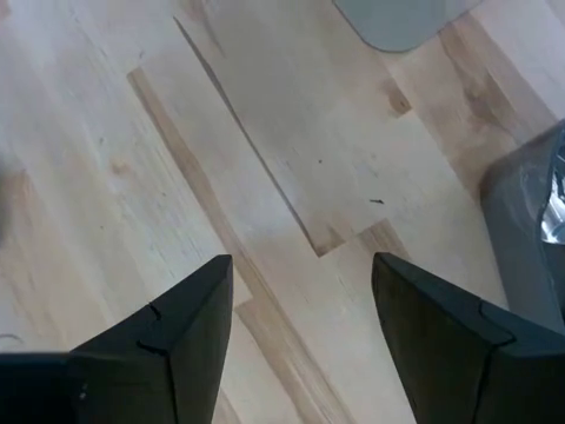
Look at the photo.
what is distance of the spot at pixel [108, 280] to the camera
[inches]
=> 9.1 in
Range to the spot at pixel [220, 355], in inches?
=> 3.6 in
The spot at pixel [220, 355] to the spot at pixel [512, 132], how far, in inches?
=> 7.7 in
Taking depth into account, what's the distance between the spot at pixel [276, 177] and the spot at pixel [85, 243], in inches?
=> 4.9 in
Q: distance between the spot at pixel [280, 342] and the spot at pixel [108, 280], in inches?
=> 4.3 in
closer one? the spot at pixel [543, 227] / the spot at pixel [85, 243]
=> The spot at pixel [543, 227]
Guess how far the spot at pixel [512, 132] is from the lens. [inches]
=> 8.1 in
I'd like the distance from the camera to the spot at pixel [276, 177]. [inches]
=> 8.7 in
